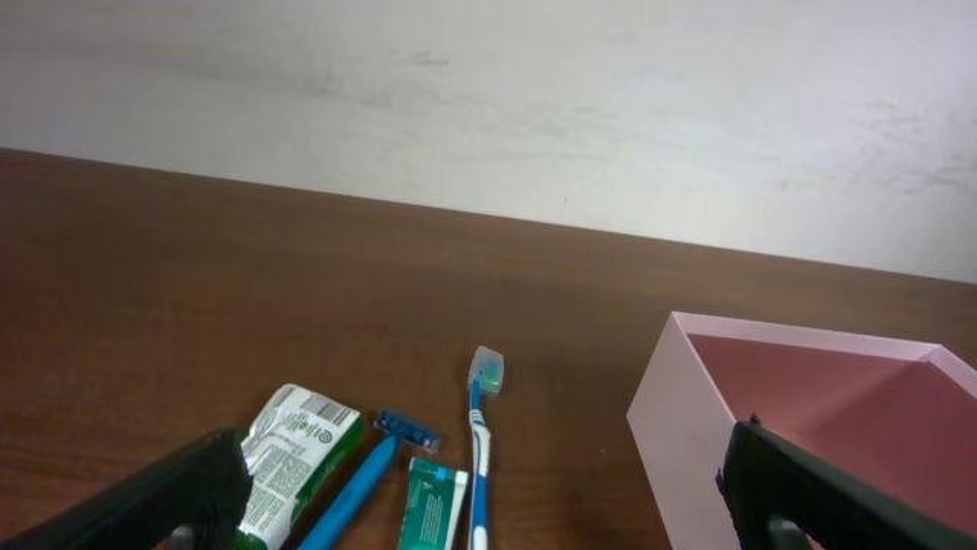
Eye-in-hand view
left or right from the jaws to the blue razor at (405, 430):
left
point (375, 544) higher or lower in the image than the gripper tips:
lower
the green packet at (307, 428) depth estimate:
0.262 m
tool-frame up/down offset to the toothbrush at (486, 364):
down by 0.144 m
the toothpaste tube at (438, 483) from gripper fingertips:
0.196 m
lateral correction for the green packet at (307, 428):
left
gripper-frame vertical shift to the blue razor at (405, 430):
down by 0.144 m
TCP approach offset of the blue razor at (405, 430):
0.158 m
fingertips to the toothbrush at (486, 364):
0.266 m
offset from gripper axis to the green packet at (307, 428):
left by 0.096 m, then down by 0.116 m
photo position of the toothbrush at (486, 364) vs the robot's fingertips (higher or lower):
higher
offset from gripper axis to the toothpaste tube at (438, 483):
left by 0.028 m, then down by 0.150 m
